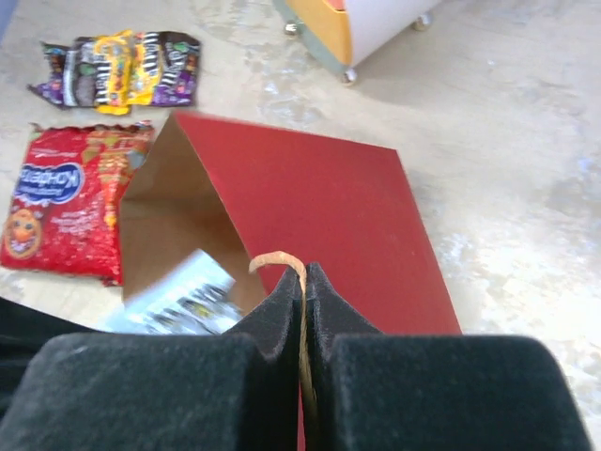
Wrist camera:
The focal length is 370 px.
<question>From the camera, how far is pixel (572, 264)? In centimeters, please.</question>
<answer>Pixel (572, 264) sits about 42.1 centimeters away.</answer>
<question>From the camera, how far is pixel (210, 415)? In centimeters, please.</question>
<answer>Pixel (210, 415) sits about 3.0 centimeters away.</answer>
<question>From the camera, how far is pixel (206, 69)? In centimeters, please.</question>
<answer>Pixel (206, 69) sits about 56.1 centimeters away.</answer>
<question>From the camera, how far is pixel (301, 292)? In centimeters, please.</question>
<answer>Pixel (301, 292) sits about 11.3 centimeters away.</answer>
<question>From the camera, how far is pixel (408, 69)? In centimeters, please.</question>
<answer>Pixel (408, 69) sits about 49.8 centimeters away.</answer>
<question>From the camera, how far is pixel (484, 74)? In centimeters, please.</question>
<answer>Pixel (484, 74) sits about 47.7 centimeters away.</answer>
